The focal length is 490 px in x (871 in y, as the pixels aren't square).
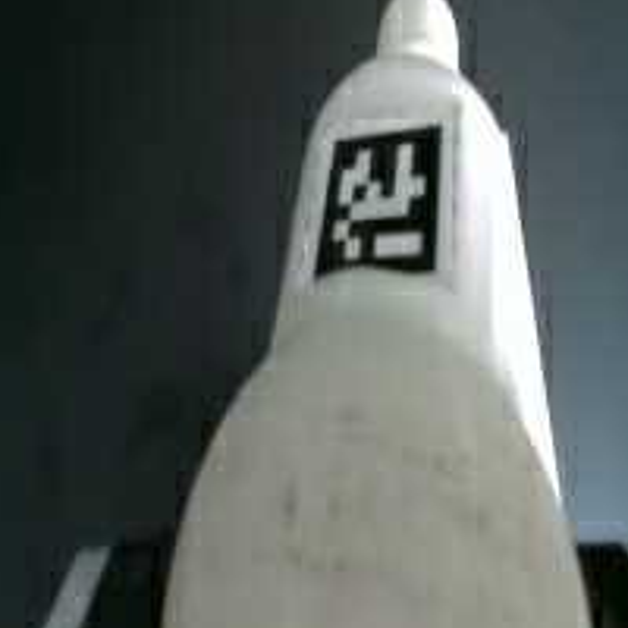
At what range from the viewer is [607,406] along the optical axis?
22.3 cm

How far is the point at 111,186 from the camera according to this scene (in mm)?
196

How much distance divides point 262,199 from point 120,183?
54mm

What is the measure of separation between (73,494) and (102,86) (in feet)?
0.291

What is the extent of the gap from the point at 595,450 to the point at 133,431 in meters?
0.199

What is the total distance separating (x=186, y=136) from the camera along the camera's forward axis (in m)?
0.201

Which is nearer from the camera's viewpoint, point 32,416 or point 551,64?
point 32,416

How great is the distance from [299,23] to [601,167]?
0.143 metres

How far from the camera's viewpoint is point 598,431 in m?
0.222

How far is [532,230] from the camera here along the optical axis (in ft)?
0.724

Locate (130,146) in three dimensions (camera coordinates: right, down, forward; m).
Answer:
(-0.072, -0.037, 0.198)

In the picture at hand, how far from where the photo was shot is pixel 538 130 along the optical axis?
222 mm

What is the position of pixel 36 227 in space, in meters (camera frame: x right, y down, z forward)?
(-0.105, -0.018, 0.192)

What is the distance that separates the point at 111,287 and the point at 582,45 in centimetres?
21.5

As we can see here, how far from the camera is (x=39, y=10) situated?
0.195 meters

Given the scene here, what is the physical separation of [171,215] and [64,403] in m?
0.056

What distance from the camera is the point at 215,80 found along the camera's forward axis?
8.00 inches

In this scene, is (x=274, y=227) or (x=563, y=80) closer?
(x=274, y=227)

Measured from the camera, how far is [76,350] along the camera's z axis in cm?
19.3

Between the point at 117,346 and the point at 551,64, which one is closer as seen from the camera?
the point at 117,346

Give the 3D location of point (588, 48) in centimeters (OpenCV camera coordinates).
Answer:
(12.7, -6.9, 22.7)
